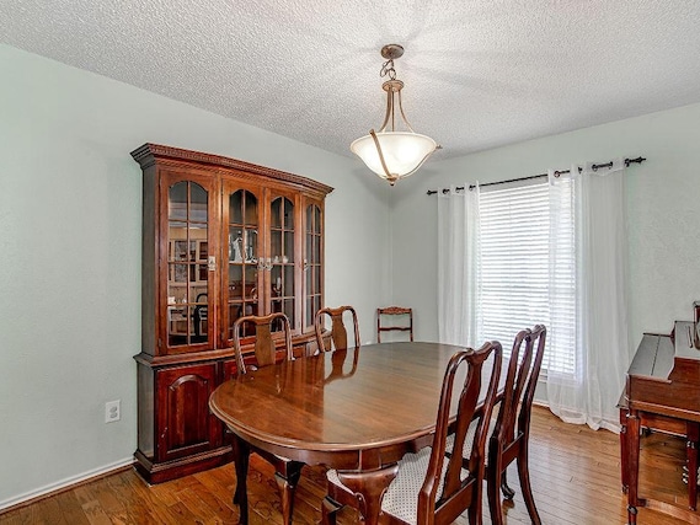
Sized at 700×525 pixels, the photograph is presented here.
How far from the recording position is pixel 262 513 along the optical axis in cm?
201

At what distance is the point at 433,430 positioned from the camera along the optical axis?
1.32 metres

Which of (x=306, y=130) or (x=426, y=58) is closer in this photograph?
(x=426, y=58)

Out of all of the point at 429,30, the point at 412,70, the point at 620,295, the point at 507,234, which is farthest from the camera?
the point at 507,234

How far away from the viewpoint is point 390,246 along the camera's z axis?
476 cm

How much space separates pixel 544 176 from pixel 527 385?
2.32 m

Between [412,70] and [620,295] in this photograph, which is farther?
[620,295]

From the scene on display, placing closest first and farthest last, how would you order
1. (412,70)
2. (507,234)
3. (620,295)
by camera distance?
(412,70), (620,295), (507,234)

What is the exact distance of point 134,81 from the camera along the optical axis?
253 centimetres

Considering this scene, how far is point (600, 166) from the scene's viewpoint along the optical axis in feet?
10.5

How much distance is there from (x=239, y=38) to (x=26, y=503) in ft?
9.18

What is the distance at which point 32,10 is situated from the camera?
1848 millimetres

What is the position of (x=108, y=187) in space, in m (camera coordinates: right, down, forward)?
(-1.56, -0.48, 2.48)

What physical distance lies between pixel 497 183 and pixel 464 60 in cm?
181

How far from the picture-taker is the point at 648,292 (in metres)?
3.03

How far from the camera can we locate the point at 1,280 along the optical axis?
210 cm

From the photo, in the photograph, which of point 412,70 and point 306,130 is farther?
point 306,130

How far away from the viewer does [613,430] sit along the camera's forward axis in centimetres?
304

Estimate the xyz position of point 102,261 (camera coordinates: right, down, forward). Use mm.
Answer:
(-1575, -8, 2443)

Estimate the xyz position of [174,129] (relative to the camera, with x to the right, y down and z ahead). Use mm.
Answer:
(-1284, -971, 2796)

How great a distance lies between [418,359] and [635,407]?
110 cm

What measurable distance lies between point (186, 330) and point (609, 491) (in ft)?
8.97

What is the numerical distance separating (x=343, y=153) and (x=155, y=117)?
6.29ft
